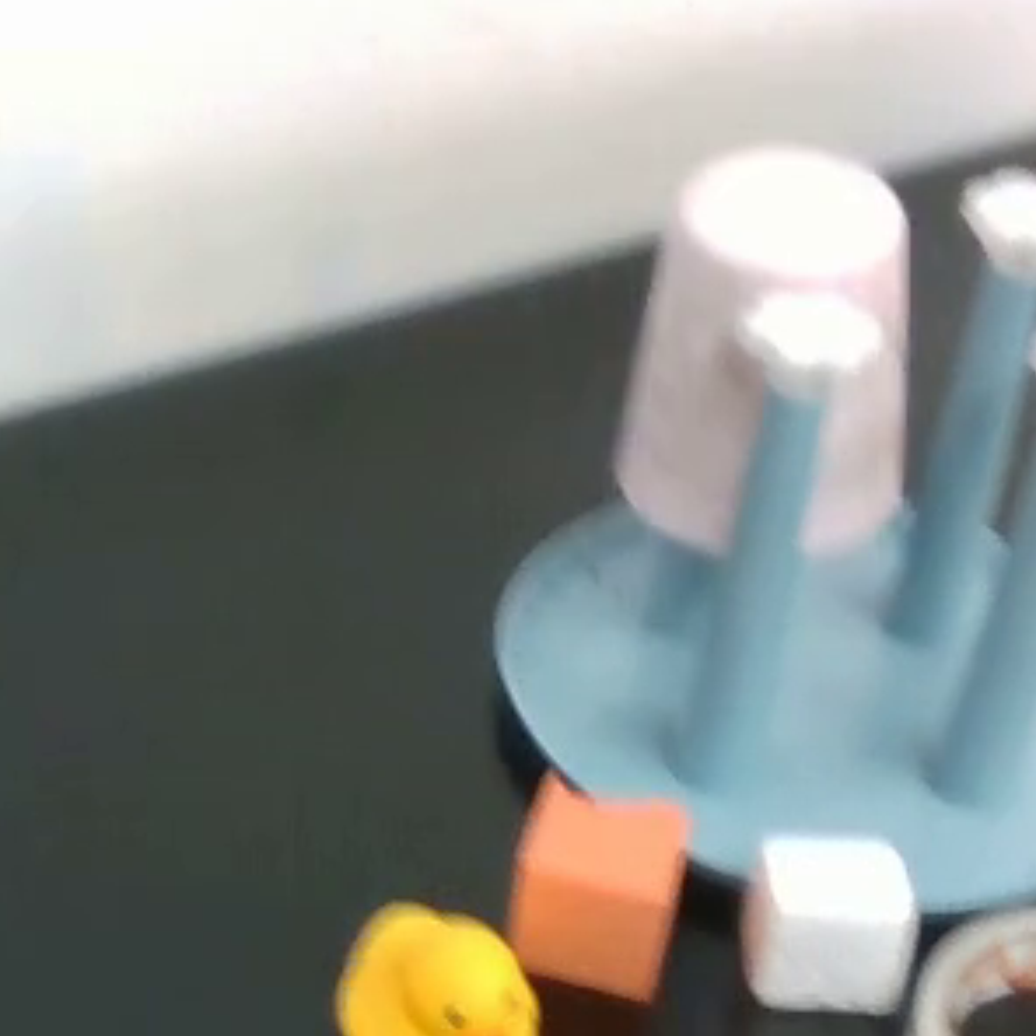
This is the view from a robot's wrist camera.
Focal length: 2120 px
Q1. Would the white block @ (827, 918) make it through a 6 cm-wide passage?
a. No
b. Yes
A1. b.

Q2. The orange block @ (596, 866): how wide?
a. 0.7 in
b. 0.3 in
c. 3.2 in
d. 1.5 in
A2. d.

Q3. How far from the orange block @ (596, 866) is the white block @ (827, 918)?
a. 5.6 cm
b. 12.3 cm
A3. a.

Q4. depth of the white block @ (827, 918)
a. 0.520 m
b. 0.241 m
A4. a.

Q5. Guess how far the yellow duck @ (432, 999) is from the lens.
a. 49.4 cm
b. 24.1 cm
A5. a.

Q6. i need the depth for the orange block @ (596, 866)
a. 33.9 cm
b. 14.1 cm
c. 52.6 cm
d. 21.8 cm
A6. c.

